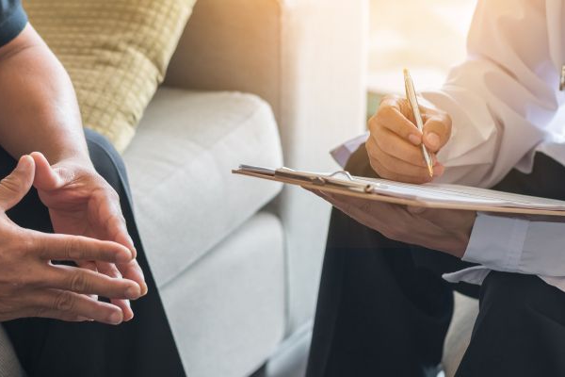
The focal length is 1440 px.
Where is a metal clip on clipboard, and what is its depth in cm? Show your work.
Location: (314, 177)
Edge pixels: (239, 167), (375, 188)
Apparent span = √((375 - 239)² + (188 - 167)²) = 138 px
True span ≈ 13.2 cm
Distance = focal length × true span / apparent span = 1440 × 13.2 / 138 = 137.7 cm
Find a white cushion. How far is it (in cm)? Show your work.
Location: (197, 172)
Edge pixels: (157, 283), (233, 92)
Apparent span = √((233 - 157)² + (283 - 92)²) = 206 px
True span ≈ 28.1 cm
Distance = focal length × true span / apparent span = 1440 × 28.1 / 206 = 196.4 cm
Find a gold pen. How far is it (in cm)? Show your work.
Location: (416, 115)
Edge pixels: (405, 69), (432, 176)
Apparent span = √((432 - 405)² + (176 - 69)²) = 110 px
True span ≈ 11.9 cm
Distance = focal length × true span / apparent span = 1440 × 11.9 / 110 = 155.8 cm
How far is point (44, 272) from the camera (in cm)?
139.7
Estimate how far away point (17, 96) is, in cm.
169.0
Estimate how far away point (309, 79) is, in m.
2.153
